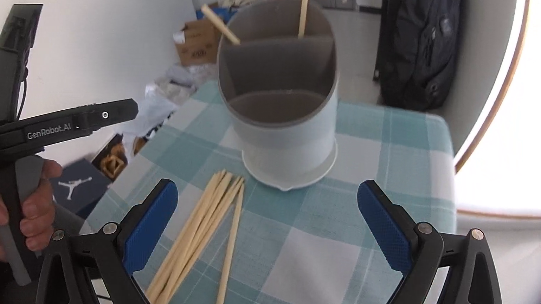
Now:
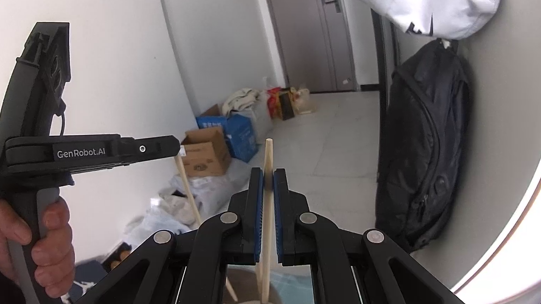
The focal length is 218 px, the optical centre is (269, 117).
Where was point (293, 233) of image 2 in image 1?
on the gripper
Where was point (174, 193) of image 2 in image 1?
[169, 81]
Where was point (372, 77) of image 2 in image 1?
[371, 0]
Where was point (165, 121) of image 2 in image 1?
[166, 10]
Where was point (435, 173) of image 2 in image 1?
[439, 8]
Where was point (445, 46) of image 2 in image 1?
out of view
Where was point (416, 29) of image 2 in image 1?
out of view
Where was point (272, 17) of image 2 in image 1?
out of view
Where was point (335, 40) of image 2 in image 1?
out of view
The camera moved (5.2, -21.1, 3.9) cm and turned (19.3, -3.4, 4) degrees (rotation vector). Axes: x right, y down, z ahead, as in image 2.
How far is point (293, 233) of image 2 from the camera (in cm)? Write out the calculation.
In image 1: it moves with the camera, so can't triangulate
Depth ≈ 7.2 cm
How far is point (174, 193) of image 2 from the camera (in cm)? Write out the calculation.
In image 1: (169, 81)
Lens distortion: too large to triangulate
Depth ≈ 115.5 cm
